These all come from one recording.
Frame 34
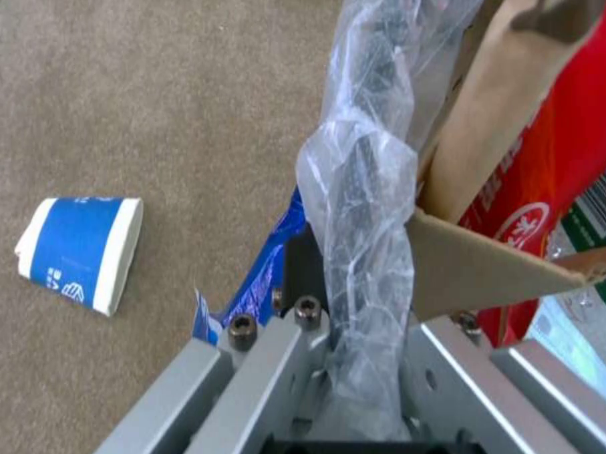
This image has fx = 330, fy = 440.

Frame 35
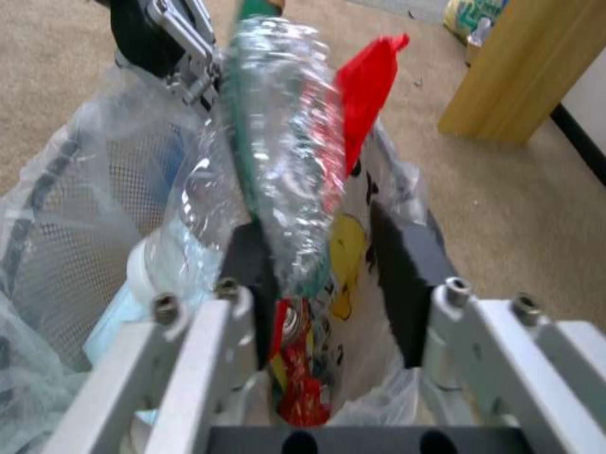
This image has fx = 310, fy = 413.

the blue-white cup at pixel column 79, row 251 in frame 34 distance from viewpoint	37 centimeters
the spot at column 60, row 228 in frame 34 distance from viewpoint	37 centimeters
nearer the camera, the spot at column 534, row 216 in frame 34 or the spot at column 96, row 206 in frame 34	the spot at column 534, row 216 in frame 34
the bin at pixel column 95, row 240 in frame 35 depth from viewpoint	20 centimeters
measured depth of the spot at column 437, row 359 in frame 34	8 centimeters
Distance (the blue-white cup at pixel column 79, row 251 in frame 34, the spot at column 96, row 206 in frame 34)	5 centimeters
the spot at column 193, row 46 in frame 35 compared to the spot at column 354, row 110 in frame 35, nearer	the spot at column 354, row 110 in frame 35
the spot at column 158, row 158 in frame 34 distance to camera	45 centimeters
